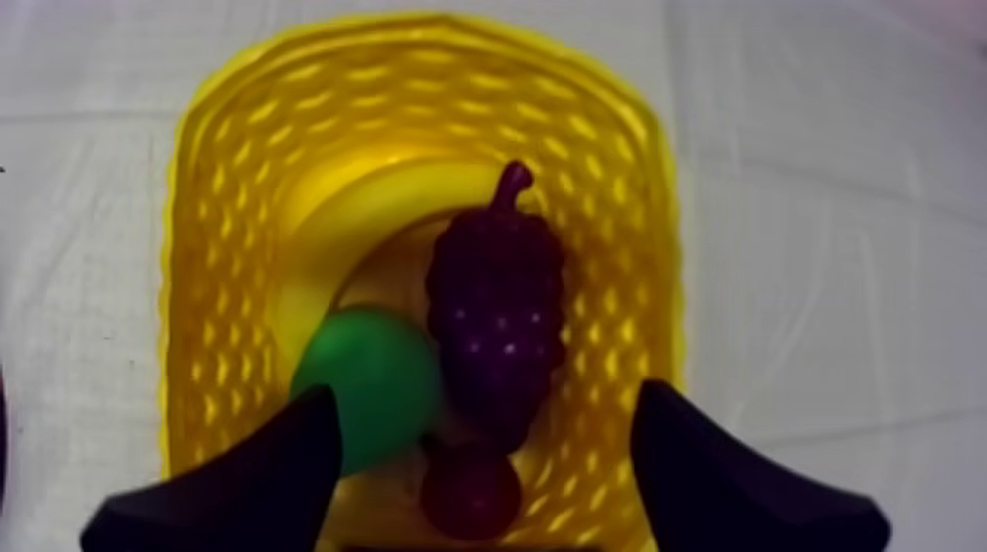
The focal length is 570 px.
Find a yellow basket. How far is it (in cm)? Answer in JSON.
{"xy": [222, 220], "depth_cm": 19.7}
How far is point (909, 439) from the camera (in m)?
0.34
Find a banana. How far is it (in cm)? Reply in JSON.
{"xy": [388, 212], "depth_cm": 24.6}
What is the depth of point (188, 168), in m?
0.16
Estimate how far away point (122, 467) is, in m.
0.23
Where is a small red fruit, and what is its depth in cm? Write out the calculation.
Pixel: (470, 498)
Edges: (421, 486), (522, 498)
Size in the image = √((522 − 421)² + (498 − 486)²) = 102 px
Actual size ≈ 4.5 cm
Depth = focal length × actual size / size in the image = 570 × 4.5 / 102 = 25.1 cm
